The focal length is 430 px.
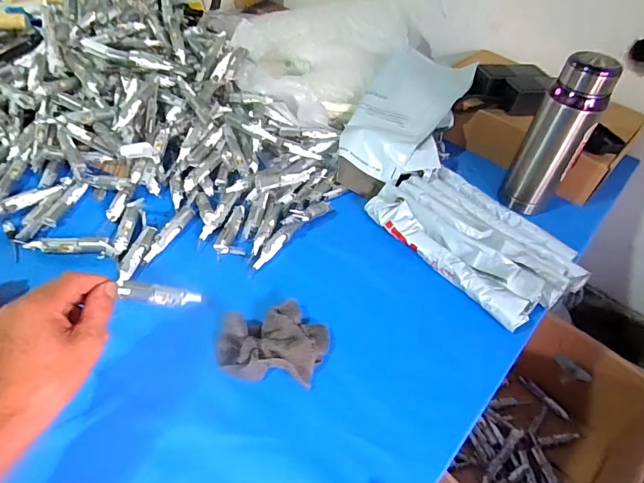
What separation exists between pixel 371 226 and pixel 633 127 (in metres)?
0.522

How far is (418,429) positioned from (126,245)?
42.3 cm

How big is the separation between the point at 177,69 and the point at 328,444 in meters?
0.627

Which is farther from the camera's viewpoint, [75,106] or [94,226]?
[75,106]

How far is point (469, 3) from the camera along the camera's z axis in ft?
3.040

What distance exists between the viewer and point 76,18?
0.742 metres

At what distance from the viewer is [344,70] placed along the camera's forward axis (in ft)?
2.914

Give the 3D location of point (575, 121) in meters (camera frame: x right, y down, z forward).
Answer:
(0.352, -0.166, 0.597)

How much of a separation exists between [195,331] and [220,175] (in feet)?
0.916

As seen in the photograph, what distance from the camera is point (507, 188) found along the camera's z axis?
2.313ft

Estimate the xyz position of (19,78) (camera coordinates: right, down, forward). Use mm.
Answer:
(-504, -271, 699)

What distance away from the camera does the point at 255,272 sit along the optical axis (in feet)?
1.830

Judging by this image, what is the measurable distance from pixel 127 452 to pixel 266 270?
0.832 ft

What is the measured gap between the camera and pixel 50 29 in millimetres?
709

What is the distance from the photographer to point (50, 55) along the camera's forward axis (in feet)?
2.316

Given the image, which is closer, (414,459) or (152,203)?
(414,459)

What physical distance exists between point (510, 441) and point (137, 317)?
74.1 centimetres

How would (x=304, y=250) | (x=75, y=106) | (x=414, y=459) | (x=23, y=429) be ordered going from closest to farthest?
(x=23, y=429) < (x=414, y=459) < (x=304, y=250) < (x=75, y=106)

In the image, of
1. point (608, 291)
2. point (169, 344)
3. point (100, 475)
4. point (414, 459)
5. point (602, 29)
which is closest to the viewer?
point (100, 475)

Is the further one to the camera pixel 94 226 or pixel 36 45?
pixel 36 45

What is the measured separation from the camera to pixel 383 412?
45.2 centimetres

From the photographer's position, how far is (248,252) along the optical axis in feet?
1.889

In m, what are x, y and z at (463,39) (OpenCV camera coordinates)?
(0.320, -0.459, 0.973)
